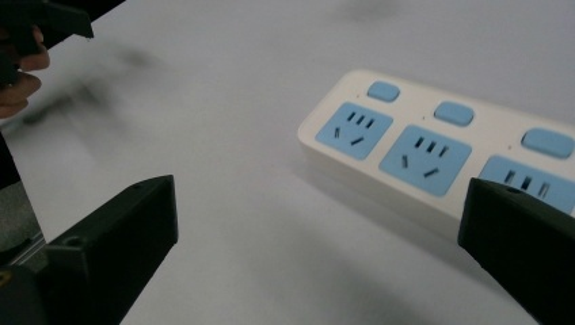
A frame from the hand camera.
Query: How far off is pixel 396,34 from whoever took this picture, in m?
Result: roughly 0.249 meters
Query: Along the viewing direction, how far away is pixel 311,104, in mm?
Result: roughly 233 millimeters
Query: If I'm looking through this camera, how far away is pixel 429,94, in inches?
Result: roughly 6.7 inches
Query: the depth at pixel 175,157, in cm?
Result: roughly 24.6 centimeters
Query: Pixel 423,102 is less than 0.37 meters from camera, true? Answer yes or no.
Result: yes
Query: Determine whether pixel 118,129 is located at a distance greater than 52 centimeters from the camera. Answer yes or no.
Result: no
